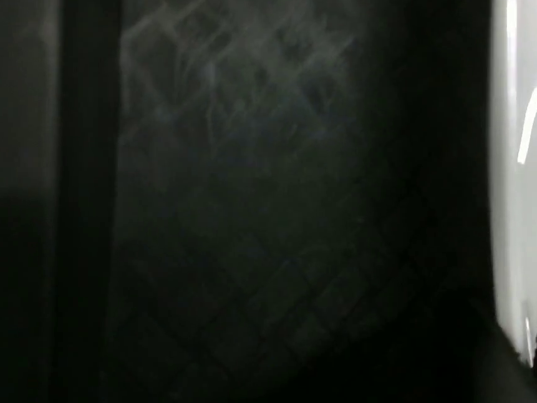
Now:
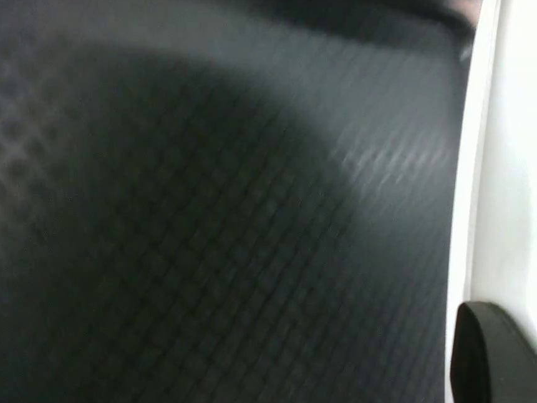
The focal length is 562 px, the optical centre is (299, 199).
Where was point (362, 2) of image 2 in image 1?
out of view
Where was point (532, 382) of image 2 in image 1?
on the gripper
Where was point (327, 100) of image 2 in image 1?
out of view
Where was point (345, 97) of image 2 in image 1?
out of view
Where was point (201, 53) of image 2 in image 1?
out of view
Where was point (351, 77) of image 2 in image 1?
out of view
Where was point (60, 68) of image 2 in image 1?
out of view
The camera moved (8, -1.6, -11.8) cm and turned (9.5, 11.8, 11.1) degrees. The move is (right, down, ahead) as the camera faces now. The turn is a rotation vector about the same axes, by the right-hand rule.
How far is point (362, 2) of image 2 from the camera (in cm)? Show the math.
Same point in image 1: out of view, so can't triangulate
Depth ≈ 36.5 cm
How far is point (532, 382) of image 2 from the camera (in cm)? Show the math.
Same point in image 1: it moves with the camera, so can't triangulate
Depth ≈ 8.9 cm
